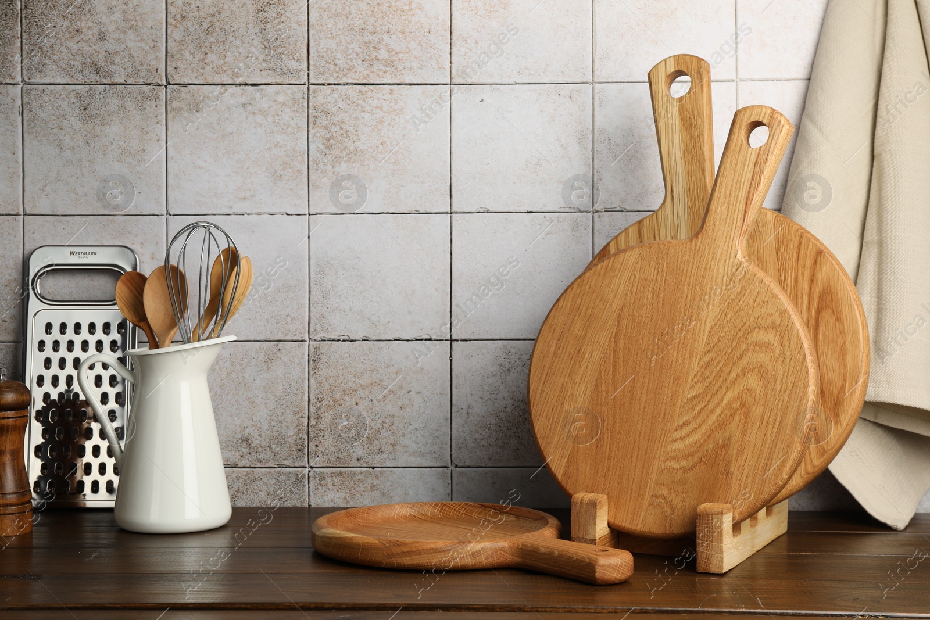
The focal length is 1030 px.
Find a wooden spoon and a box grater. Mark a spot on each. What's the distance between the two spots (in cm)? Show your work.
Wooden spoon: pixel (216, 287), depth ≈ 89.1 cm
Box grater: pixel (55, 379), depth ≈ 95.3 cm
Gap in the image plane ≈ 18.4 cm
Depth gap = 95.3 − 89.1 = 6.2 cm
Straight-line distance = √(gap in the image plane² + depth gap²) = √(18.4² + 6.2²) = 19.4 cm
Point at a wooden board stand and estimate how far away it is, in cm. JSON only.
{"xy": [706, 541], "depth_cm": 74.3}
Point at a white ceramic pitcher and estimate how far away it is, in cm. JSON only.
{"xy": [167, 440], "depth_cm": 84.9}
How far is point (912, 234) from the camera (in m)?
0.892
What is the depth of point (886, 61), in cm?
91.5
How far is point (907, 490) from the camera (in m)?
0.903
